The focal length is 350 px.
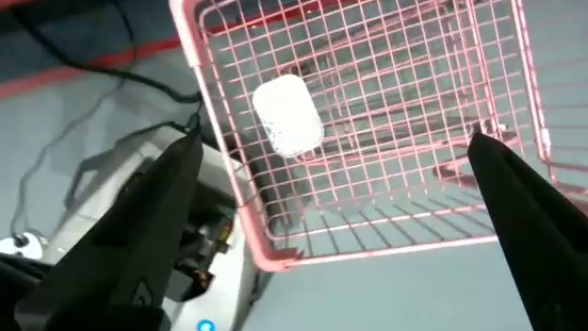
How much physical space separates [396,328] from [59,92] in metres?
1.37

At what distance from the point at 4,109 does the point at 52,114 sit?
0.545ft

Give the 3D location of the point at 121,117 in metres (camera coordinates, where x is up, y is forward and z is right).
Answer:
(0.156, 1.171, -0.563)

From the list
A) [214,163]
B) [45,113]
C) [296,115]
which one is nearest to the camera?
[296,115]

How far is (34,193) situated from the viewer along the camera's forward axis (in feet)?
4.28

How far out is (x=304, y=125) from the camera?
438 millimetres

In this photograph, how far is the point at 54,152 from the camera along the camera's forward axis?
1245 mm

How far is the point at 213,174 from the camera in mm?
900

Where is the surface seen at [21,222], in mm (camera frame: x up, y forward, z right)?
(-212, 1344, -1007)

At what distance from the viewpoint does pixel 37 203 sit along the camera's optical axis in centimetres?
131.2

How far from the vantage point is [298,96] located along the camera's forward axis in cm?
43.5

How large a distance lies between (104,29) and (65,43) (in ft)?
0.43

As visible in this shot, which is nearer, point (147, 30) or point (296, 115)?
point (296, 115)

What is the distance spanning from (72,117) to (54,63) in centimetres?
20.6

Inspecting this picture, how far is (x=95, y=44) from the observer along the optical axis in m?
1.01

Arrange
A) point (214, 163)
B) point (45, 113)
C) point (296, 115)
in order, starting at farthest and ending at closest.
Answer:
point (45, 113) → point (214, 163) → point (296, 115)

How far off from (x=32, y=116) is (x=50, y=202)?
314 mm

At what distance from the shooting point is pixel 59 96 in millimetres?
1176

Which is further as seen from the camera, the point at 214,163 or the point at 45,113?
the point at 45,113

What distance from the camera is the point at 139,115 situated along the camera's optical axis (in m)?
1.16

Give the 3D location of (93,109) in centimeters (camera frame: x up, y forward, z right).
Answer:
(18.5, 117.6, -65.9)

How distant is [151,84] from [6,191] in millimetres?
713
